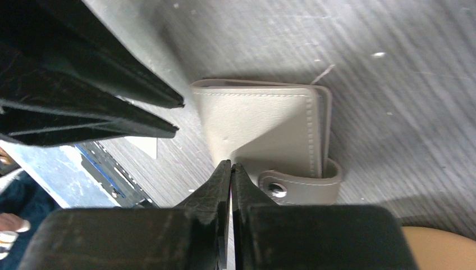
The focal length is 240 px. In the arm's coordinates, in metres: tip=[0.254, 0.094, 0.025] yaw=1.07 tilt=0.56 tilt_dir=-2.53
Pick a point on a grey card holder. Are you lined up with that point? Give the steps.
Grey card holder: pixel (265, 118)
Going straight down, the gripper lands at: (245, 148)
Offset right in the picture: about 0.019 m
Offset up in the picture: about 0.040 m
Picture right, in the arm's axes = (cos(yaw), sin(yaw)) = (cos(1.07), sin(1.07)) = (0.480, 0.877)
Picture up, in the arm's axes = (-sin(yaw), cos(yaw)) = (-0.877, 0.480)
Move = offset right * picture right + offset up * picture up = 0.019 * (0.480, 0.877) + 0.040 * (-0.877, 0.480) = (-0.026, 0.036) m
Target = tip + move = (0.254, 0.094) + (-0.026, 0.036) = (0.228, 0.130) m
Length of the move = sqrt((-0.026)^2 + 0.036^2) = 0.044 m
Lined up (within 0.02 m)? 0.044 >= 0.02, so no
